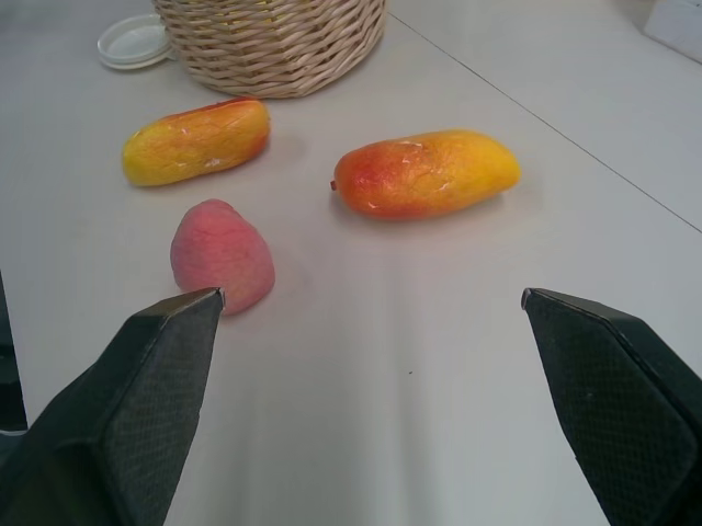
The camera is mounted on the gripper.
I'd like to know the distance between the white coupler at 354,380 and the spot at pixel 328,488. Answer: I can't find the white coupler in this picture.
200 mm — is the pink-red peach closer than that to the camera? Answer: nope
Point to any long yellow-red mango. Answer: 197,143
